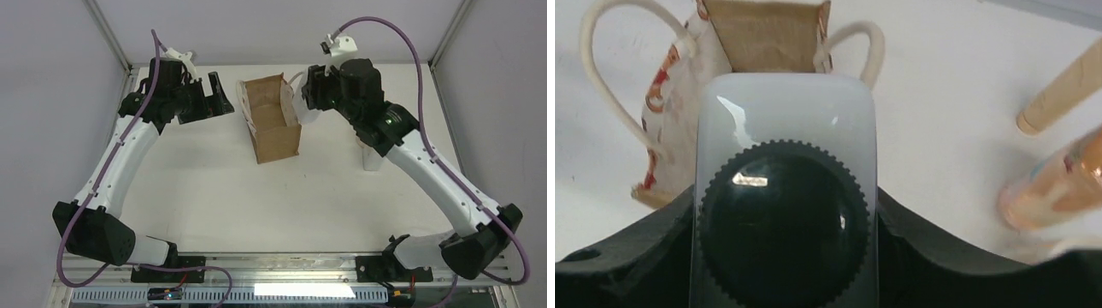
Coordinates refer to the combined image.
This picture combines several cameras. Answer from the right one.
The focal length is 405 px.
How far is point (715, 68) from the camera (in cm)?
45.9
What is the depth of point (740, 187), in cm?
8.5
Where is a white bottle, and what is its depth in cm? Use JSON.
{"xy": [783, 118], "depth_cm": 9.7}
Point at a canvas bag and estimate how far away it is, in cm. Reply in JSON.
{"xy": [762, 36], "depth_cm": 45.0}
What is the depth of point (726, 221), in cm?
8.4
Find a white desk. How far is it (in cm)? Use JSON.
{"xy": [943, 67], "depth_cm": 51.4}
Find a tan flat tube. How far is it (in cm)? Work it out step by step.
Position in the image: (1063, 92)
Opposite edges: (1057, 76), (1080, 101)
Size in pixels = sqrt((1080 - 1057)^2 + (101 - 76)^2) = 34 px
Actual size ≈ 3.3 cm
Depth = focal length * actual size / size in pixels = 405 * 3.3 / 34 = 39.3 cm
